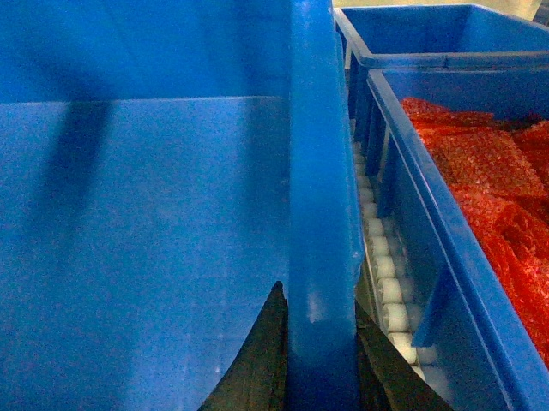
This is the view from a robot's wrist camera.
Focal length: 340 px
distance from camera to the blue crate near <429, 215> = 254 millimetres.
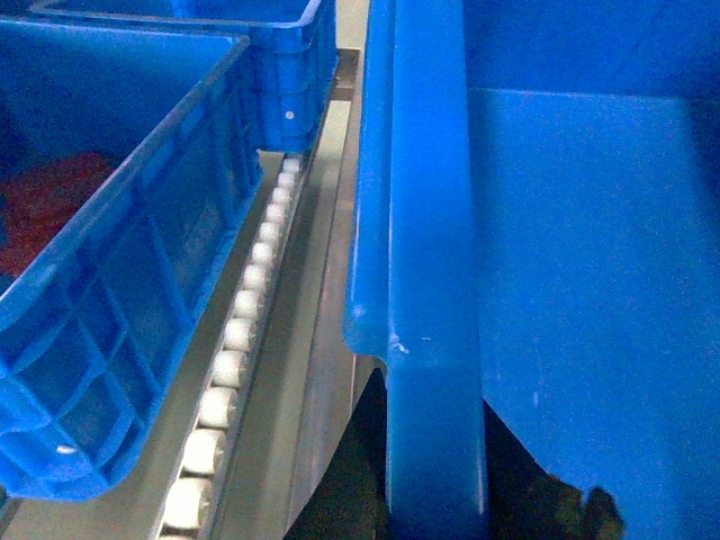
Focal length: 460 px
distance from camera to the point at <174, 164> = 340 millimetres.
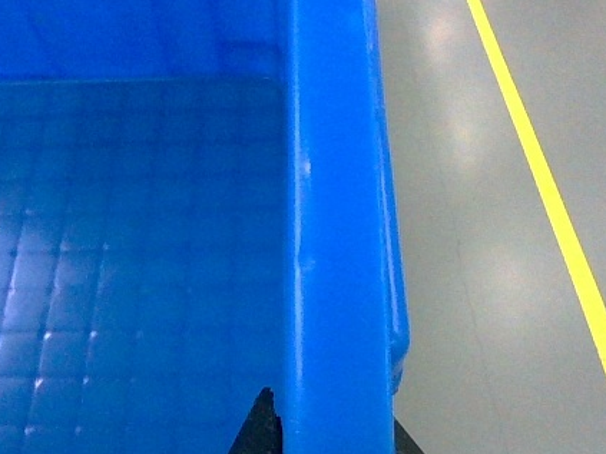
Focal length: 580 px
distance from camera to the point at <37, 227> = 274 millimetres.
